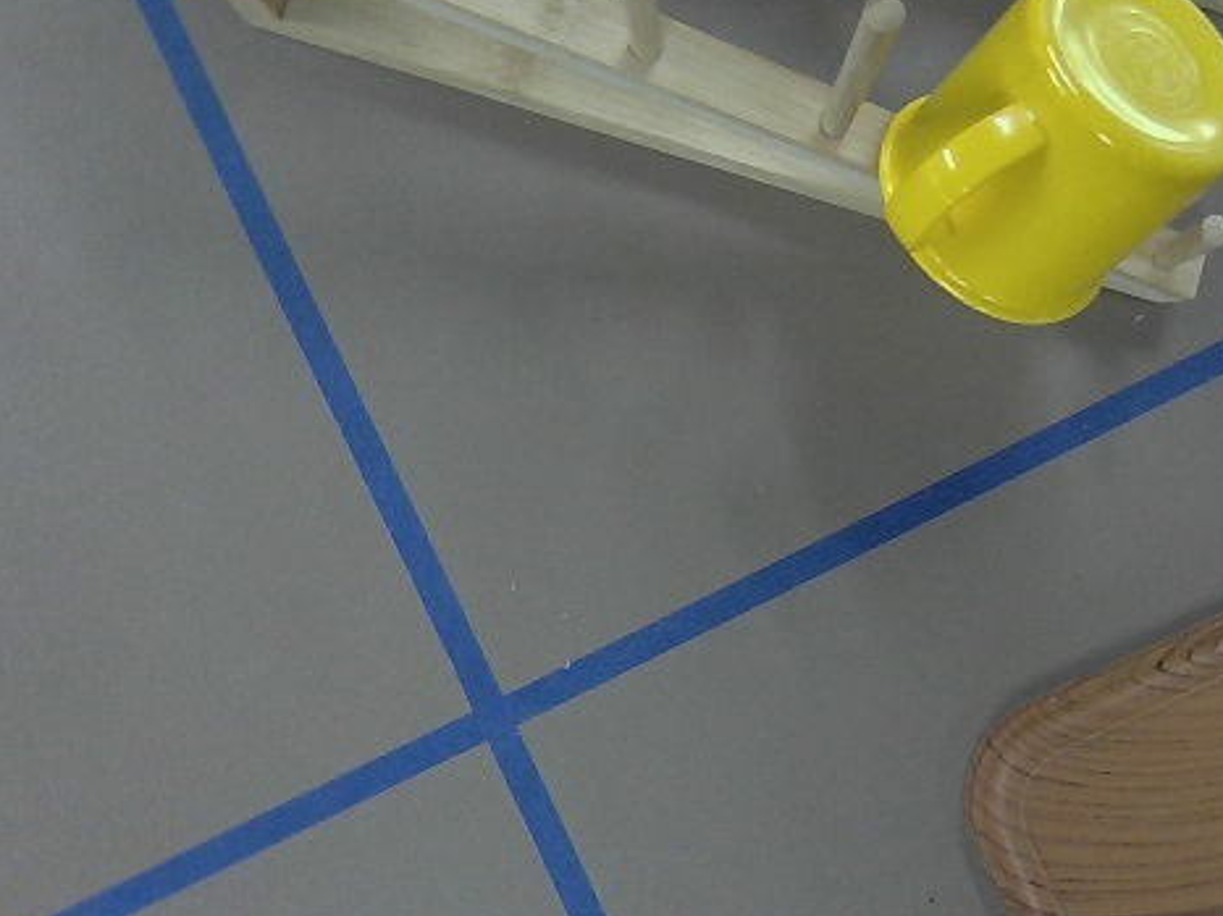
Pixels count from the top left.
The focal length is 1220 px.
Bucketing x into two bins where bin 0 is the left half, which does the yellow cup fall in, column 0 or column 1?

column 1

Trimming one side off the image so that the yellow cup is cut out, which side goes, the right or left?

right

